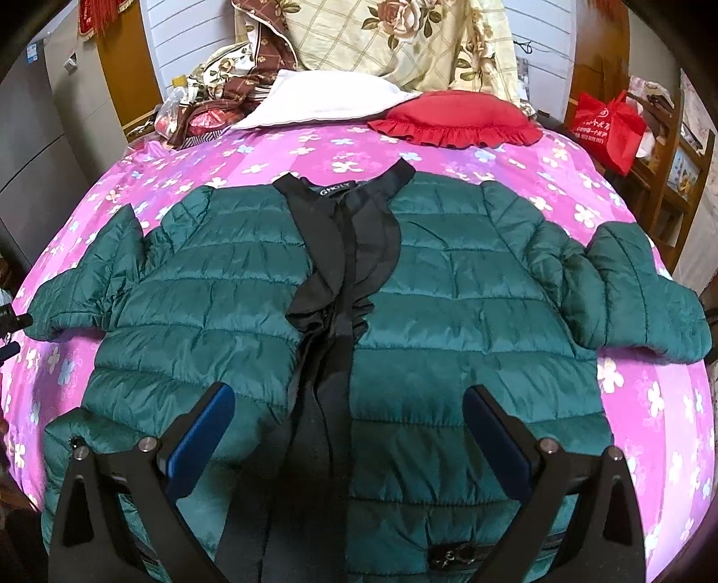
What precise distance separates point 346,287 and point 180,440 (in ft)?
0.518

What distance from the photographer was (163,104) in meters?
0.632

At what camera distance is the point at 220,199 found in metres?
0.300

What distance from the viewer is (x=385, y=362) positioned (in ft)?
0.557

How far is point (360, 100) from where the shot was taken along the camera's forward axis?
486 mm

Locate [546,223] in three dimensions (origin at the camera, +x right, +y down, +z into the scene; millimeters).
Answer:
(223, -93, 237)

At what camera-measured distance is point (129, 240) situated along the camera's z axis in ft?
0.764

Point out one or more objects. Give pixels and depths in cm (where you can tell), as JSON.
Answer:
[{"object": "red frilled cushion", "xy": [457, 119], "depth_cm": 41.5}, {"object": "floral quilt", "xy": [395, 40]}, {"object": "green puffer jacket", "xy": [448, 287], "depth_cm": 20.9}, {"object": "red bag", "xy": [605, 130]}, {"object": "white pillow", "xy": [332, 98], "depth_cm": 49.5}]

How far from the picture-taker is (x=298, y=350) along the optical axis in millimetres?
178

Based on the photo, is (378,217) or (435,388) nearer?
(435,388)

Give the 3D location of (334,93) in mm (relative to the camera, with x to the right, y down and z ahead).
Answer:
(-29, -494, 498)

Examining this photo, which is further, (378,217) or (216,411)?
(378,217)

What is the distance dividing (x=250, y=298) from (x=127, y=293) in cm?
15.0

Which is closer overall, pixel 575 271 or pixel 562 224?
pixel 575 271

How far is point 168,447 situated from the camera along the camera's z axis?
0.062 m

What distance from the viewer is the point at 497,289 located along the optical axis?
0.199 m

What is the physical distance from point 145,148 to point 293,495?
1048 mm

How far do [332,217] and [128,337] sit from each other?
22.6cm
